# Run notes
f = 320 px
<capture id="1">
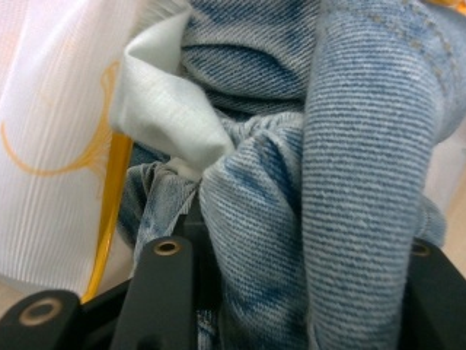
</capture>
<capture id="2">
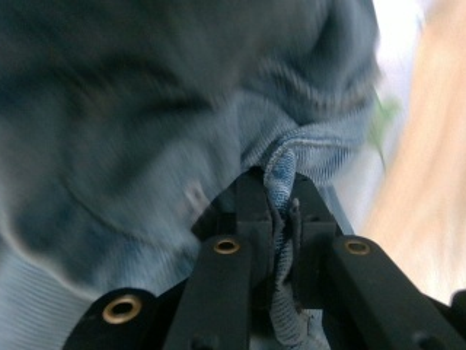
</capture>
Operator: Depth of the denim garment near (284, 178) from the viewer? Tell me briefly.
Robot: Roughly 95 mm.
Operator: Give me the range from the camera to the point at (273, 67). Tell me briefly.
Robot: Close to 111 mm.
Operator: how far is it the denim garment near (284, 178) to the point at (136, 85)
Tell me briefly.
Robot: Best guess: 54 mm.
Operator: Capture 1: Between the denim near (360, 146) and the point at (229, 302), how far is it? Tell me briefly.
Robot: About 47 mm apart.
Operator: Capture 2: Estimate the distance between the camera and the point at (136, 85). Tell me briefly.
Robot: It's roughly 98 mm from the lens.
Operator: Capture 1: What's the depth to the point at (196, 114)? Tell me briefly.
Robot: Depth: 93 mm.
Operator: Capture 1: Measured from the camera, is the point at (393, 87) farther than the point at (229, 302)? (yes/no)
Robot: no
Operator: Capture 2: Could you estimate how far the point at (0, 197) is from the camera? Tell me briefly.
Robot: Roughly 95 mm from the viewpoint.
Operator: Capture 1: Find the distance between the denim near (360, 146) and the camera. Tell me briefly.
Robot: About 56 mm.
